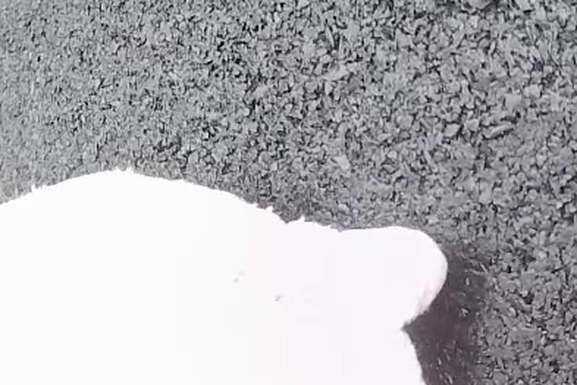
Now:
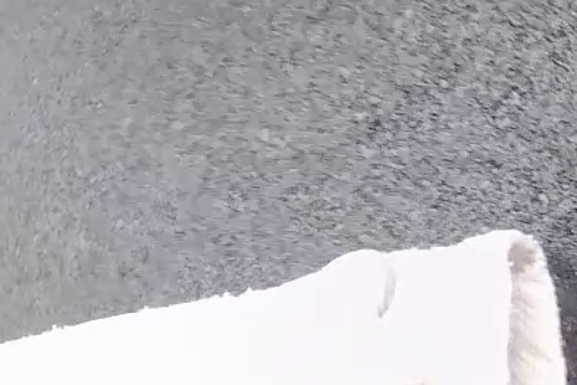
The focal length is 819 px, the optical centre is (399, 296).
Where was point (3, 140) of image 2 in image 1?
out of view
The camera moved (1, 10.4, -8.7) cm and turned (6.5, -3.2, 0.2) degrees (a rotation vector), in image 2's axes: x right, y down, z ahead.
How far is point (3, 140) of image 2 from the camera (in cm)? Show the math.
Same point in image 1: out of view, so can't triangulate
Depth by eye ≈ 33.0 cm
